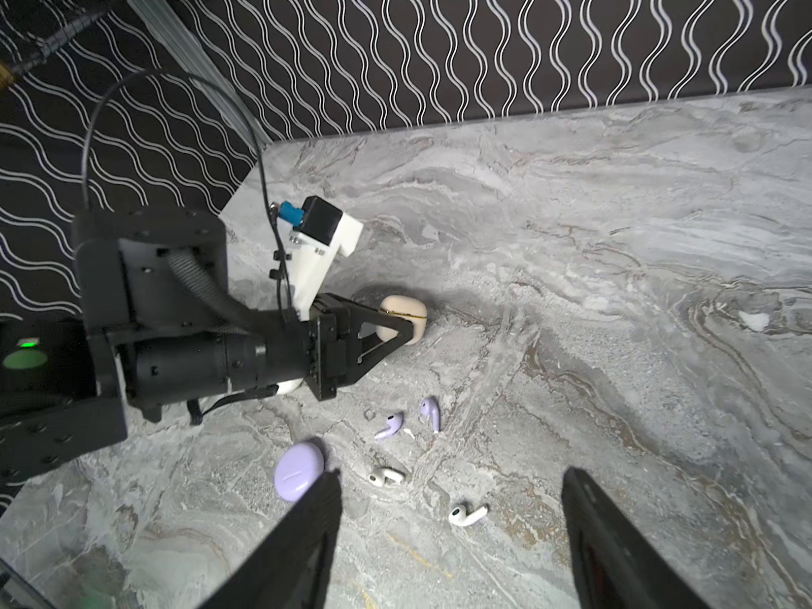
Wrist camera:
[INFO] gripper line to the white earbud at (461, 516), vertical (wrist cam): down 8 inches
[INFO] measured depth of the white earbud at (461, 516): 11 inches
